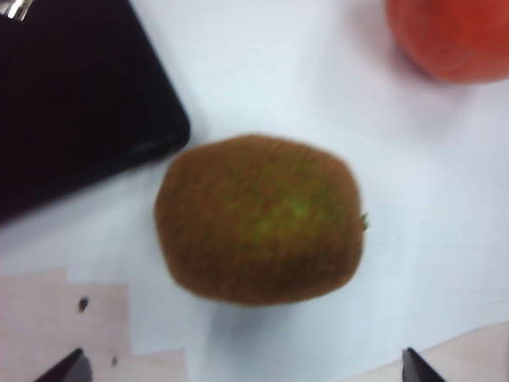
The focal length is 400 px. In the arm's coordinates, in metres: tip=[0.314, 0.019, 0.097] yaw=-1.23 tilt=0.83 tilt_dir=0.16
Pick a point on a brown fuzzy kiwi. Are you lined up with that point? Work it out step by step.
Brown fuzzy kiwi: at (258, 219)
Going straight down, the gripper lands at: (227, 333)
Offset right in the image ≈ 0.003 m
Offset up in the image ≈ 0.034 m
Image right, in the arm's axes = (cos(yaw), sin(yaw)) = (cos(-1.23), sin(-1.23)) = (0.334, -0.942)
Image up, in the arm's axes = (-sin(yaw), cos(yaw)) = (0.942, 0.334)
Move = offset right × image right + offset up × image up = 0.003 × (0.334, -0.942) + 0.034 × (0.942, 0.334) = (0.033, 0.009) m
New position = tip + move = (0.314, 0.019) + (0.033, 0.009) = (0.347, 0.028) m
Length of the move = √(0.033² + 0.009²) = 0.034 m
Lined up (within 0.02 m)? 0.034 ≥ 0.02, so no
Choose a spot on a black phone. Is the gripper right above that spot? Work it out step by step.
Black phone: at (87, 104)
Going straight down, the gripper lands at: (227, 333)
Offset right in the image ≈ -0.059 m
Offset up in the image ≈ 0.082 m
Image right, in the arm's axes = (cos(yaw), sin(yaw)) = (cos(-1.23), sin(-1.23)) = (0.334, -0.942)
Image up, in the arm's axes = (-sin(yaw), cos(yaw)) = (0.942, 0.334)
Move = offset right × image right + offset up × image up = -0.059 × (0.334, -0.942) + 0.082 × (0.942, 0.334) = (0.058, 0.083) m
New position = tip + move = (0.314, 0.019) + (0.058, 0.083) = (0.372, 0.102) m
Length of the move = √(0.058² + 0.083²) = 0.101 m
Lined up (within 0.02 m)? 0.101 ≥ 0.02, so no
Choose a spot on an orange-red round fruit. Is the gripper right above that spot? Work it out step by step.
Orange-red round fruit: at (467, 33)
Going straight down, the gripper lands at: (227, 333)
Offset right in the image ≈ 0.071 m
Offset up in the image ≈ 0.102 m
Image right, in the arm's axes = (cos(yaw), sin(yaw)) = (cos(-1.23), sin(-1.23)) = (0.334, -0.942)
Image up, in the arm's axes = (-sin(yaw), cos(yaw)) = (0.942, 0.334)
Move = offset right × image right + offset up × image up = 0.071 × (0.334, -0.942) + 0.102 × (0.942, 0.334) = (0.120, -0.033) m
New position = tip + move = (0.314, 0.019) + (0.120, -0.033) = (0.434, -0.014) m
Length of the move = √(0.120² + (-0.033)²) = 0.124 m
Lined up (within 0.02 m)? 0.124 ≥ 0.02, so no
